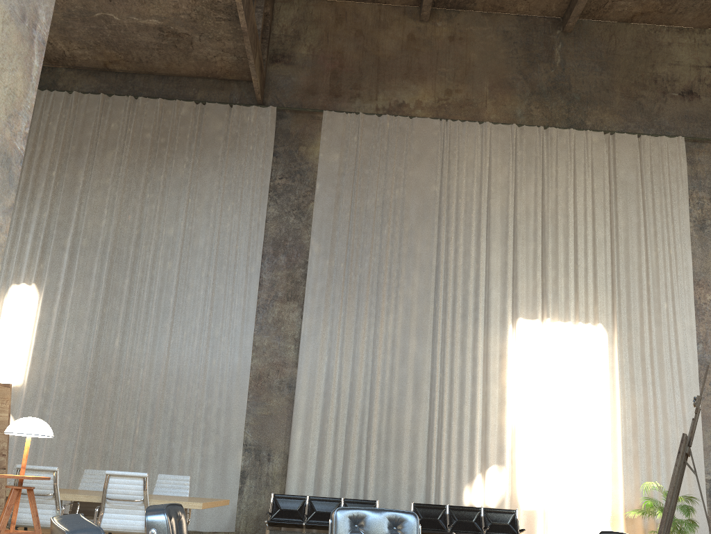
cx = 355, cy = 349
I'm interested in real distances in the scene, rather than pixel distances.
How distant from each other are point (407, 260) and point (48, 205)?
7.24 metres

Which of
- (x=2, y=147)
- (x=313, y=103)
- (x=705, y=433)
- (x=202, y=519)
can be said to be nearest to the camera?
(x=2, y=147)

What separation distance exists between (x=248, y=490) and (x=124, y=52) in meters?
9.17

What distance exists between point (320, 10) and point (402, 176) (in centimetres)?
443

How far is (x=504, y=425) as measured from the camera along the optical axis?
11454mm

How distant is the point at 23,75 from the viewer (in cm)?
387

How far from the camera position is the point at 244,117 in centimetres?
1277

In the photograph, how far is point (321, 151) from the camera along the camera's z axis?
1262cm

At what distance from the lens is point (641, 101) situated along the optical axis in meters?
13.3

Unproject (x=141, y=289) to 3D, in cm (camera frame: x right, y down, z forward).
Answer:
(-416, -117, 1189)

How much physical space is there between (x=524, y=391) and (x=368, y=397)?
2.99 meters

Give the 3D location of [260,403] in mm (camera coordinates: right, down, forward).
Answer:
(-1818, 1027, 11619)

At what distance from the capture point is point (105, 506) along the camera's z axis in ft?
20.2

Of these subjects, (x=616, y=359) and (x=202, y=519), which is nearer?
(x=202, y=519)

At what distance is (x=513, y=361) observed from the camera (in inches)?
465

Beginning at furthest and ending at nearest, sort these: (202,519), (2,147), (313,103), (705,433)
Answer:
(313,103) → (705,433) → (202,519) → (2,147)

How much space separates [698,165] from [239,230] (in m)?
9.78

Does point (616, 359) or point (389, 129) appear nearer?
point (616, 359)

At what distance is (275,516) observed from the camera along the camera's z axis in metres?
10.2

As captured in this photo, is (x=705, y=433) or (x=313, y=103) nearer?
(x=705, y=433)

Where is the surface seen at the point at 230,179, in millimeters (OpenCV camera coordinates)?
(-2542, -3460, 12444)

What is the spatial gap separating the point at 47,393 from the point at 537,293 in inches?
377

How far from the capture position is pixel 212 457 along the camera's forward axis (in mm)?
11240
